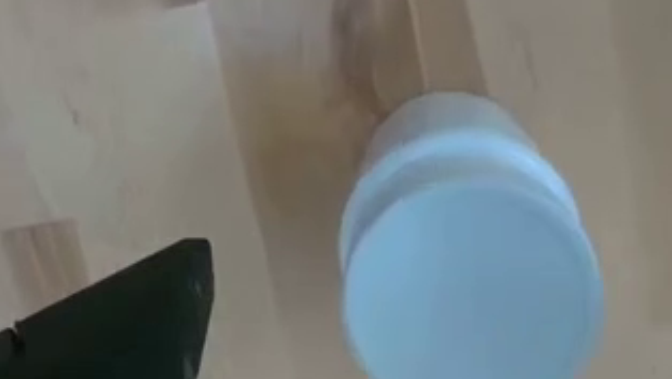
i need the depth for the sixth bottle @ (471, 279)
(Unit: centimetres)
=> In this image, the depth of the sixth bottle @ (471, 279) is roughly 9.1 cm.
Please compute the straight-line distance between the point at (420, 232) and the point at (379, 228). (Unit: centimetres)
=> The estimated distance from the point at (379, 228) to the point at (420, 232) is 0.5 cm.
Who's closer to the camera, the point at (69, 375) or the point at (420, 232)?
=> Comparing the point at (69, 375) with the point at (420, 232), the nearer to the camera is the point at (69, 375).
Could you check which is nearer to the camera, the point at (379, 228) or the point at (311, 26)?
=> Of the point at (311, 26) and the point at (379, 228), the one nearer the lens is the point at (379, 228).
The point at (514, 324) vs the point at (127, 157), which is nearer the lens?
=> Depth-wise, of the point at (514, 324) and the point at (127, 157), the nearer is the point at (514, 324).
Kindly provide the distance between the sixth bottle @ (471, 279) and the point at (311, 26). (Unit: centimetres)
=> The distance from the sixth bottle @ (471, 279) to the point at (311, 26) is 8.4 cm.
What is the distance between the camera and the point at (225, 208)? (Unit: centimetres)
=> In this image, the depth of the point at (225, 208) is roughly 17.0 cm.
